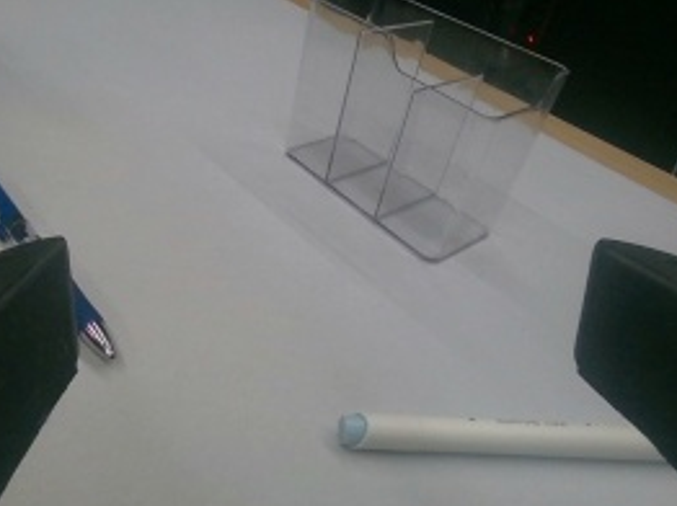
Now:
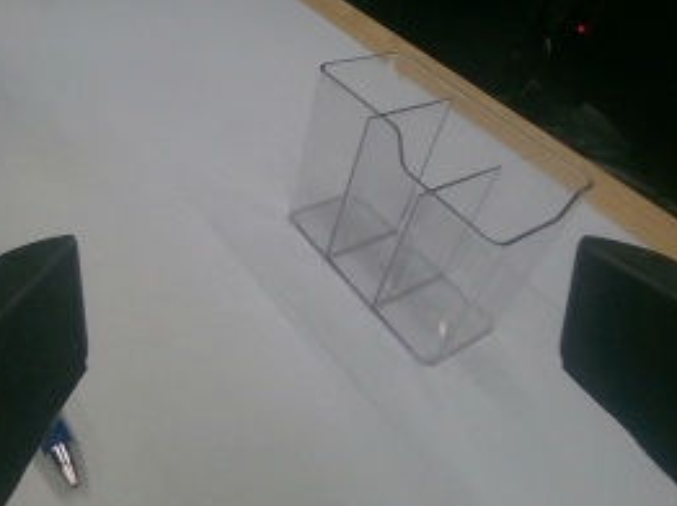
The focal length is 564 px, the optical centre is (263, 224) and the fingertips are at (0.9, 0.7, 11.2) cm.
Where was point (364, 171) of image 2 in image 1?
[357, 89]
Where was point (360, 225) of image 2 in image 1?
[353, 159]
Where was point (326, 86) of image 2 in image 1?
[318, 15]
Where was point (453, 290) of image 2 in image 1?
[447, 206]
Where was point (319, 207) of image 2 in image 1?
[313, 145]
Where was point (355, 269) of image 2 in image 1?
[353, 191]
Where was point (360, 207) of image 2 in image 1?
[351, 145]
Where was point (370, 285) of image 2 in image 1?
[369, 202]
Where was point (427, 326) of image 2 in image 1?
[427, 232]
